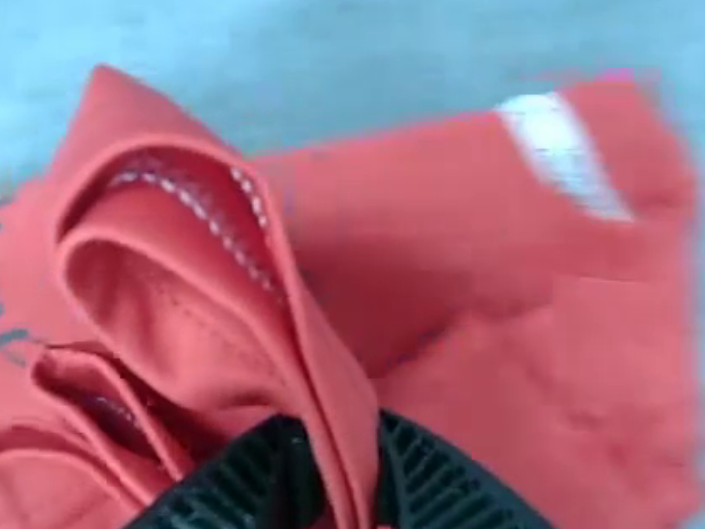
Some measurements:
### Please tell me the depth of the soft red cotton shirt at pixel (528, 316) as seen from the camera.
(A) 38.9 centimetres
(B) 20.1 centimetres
B

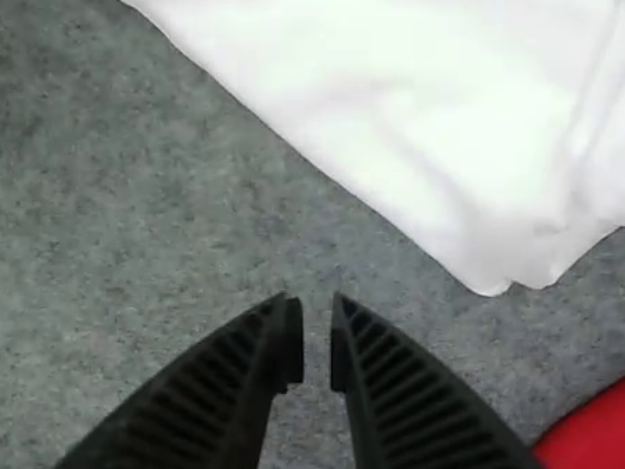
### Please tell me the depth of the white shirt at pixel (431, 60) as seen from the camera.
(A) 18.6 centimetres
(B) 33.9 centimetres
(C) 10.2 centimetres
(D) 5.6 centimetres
A

